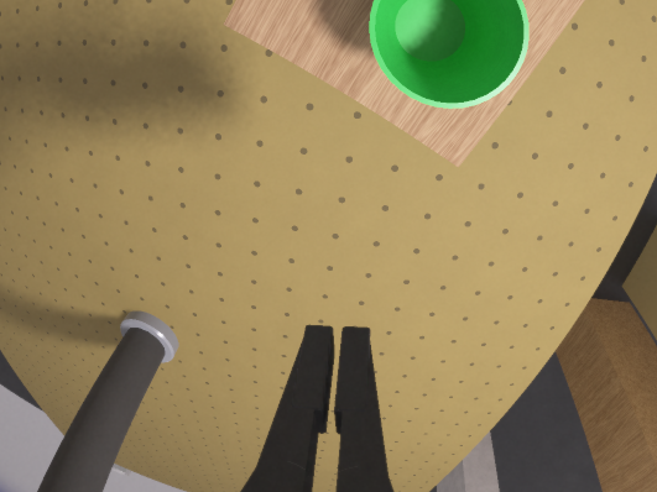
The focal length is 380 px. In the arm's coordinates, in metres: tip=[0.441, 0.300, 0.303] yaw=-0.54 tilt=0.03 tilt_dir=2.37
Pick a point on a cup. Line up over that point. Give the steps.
Cup: at (449, 30)
Going straight down, the gripper lands at: (367, 136)
Offset right in the image ~ 0.062 m
Offset up in the image ~ 0.092 m
Image right, in the arm's axes = (cos(yaw), sin(yaw)) = (cos(-0.54), sin(-0.54)) = (0.858, -0.514)
Image up, in the arm's axes = (-sin(yaw), cos(yaw)) = (0.514, 0.858)
Move = offset right * image right + offset up * image up = 0.062 * (0.858, -0.514) + 0.092 * (0.514, 0.858) = (0.100, 0.047) m
Target = tip + move = (0.441, 0.300) + (0.100, 0.047) = (0.541, 0.347) m
Length of the move = sqrt(0.100**2 + 0.047**2) = 0.110 m
Lined up before the move (within 0.02 m)? 0.110 >= 0.02, so no
